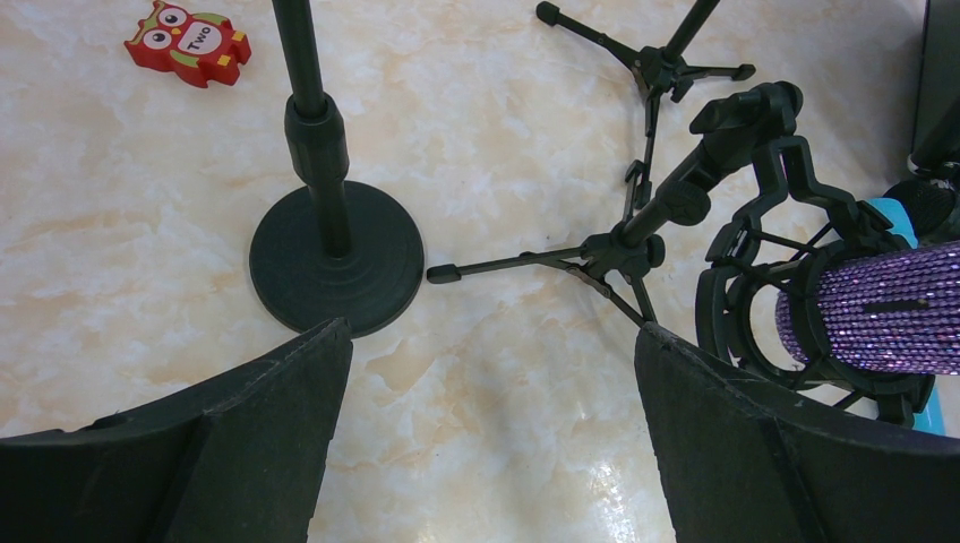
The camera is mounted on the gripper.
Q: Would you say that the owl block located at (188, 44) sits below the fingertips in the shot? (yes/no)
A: No.
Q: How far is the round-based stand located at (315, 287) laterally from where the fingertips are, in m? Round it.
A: Roughly 0.11 m left for the round-based stand located at (315, 287).
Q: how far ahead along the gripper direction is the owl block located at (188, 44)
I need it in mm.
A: 265 mm forward.
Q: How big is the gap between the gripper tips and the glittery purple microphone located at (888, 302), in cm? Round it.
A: 13 cm.
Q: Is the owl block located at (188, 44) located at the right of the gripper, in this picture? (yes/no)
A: No.
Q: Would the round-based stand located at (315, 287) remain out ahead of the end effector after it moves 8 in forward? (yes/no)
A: No.
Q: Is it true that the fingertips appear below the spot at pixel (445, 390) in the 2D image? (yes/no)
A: No.
